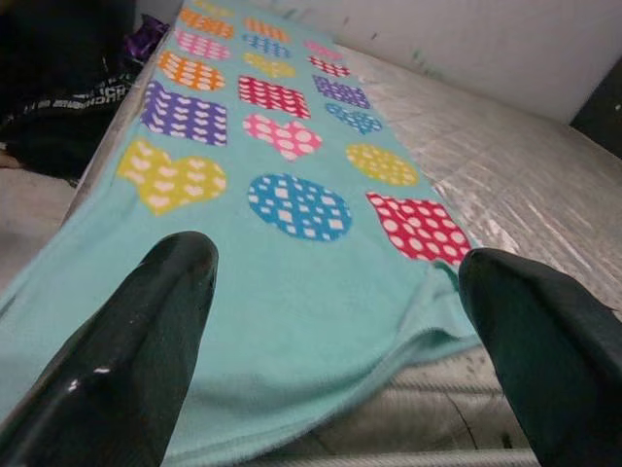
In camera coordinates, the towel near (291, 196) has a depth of 20 in.
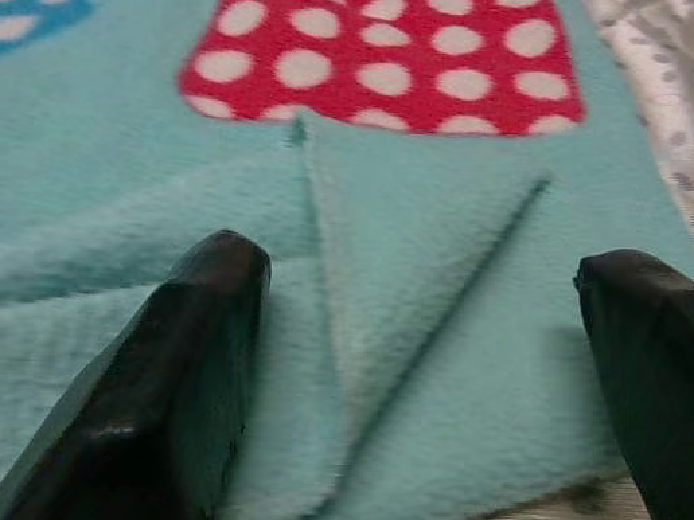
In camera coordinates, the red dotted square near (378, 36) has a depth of 8 in.
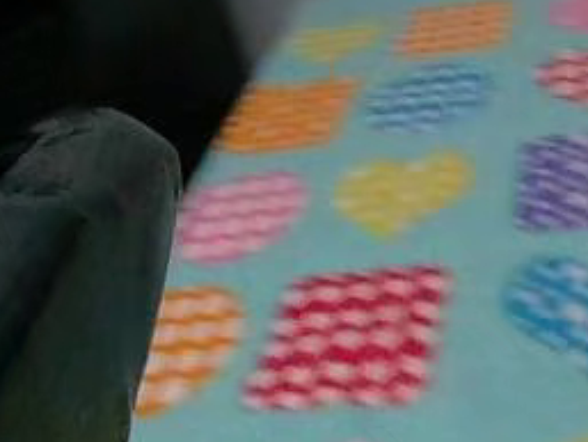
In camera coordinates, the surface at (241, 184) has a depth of 36 in.
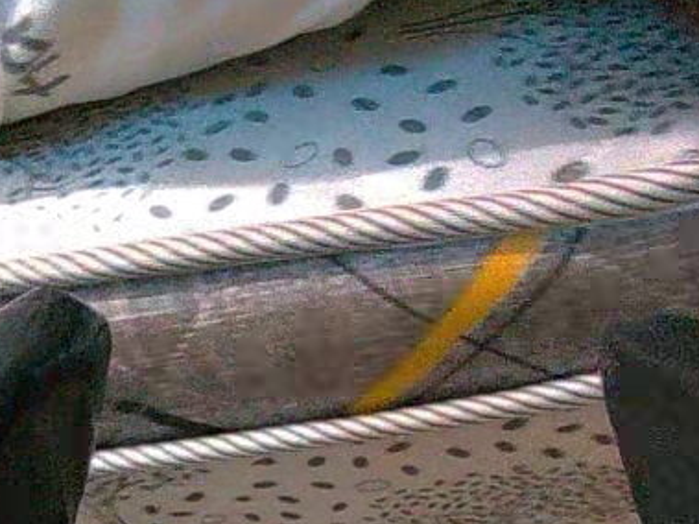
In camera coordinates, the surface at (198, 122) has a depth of 10 in.
